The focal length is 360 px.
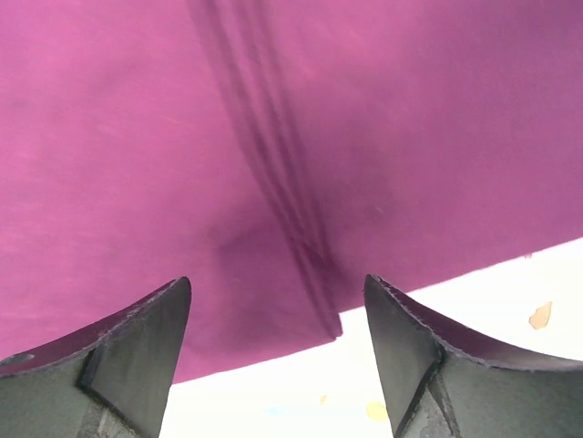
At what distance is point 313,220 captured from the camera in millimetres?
178

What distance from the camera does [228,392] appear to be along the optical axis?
21.6 cm

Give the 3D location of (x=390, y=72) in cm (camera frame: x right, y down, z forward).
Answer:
(4.1, -6.6, 15.6)

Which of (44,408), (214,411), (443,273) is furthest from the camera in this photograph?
(214,411)

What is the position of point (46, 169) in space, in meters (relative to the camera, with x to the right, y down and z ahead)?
(-0.124, -0.026, 0.174)

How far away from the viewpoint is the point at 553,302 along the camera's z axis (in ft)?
0.62

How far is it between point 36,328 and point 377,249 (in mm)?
201

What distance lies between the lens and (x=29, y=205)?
181 millimetres

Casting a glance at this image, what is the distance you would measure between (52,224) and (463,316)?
22.5 centimetres

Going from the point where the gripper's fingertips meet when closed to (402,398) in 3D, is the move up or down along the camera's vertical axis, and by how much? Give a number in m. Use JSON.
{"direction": "down", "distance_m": 0.026}

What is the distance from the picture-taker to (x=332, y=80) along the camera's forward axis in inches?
6.22

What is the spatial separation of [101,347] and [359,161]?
0.13 meters

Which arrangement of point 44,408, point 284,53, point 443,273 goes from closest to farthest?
point 44,408 < point 284,53 < point 443,273

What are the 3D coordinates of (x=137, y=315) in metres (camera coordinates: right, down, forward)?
(-0.045, 0.026, 0.100)

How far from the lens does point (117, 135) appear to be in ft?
0.55

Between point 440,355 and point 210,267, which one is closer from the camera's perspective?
point 440,355

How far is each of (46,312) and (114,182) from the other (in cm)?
9.3

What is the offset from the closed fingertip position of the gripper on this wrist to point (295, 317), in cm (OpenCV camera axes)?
(0.7, 2.8, 4.8)

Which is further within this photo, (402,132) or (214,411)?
(214,411)

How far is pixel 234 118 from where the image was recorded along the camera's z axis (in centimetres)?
16.4

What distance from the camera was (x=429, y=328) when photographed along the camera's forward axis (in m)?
0.09

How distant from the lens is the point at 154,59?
0.15m

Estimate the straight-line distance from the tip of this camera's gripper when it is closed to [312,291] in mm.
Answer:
47

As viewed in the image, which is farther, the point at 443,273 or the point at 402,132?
the point at 443,273

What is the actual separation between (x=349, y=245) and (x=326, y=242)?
0.01m

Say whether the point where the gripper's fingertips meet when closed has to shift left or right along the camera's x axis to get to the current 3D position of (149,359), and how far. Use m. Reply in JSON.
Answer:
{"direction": "left", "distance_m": 0.035}

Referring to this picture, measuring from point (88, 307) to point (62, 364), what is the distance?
0.15 meters
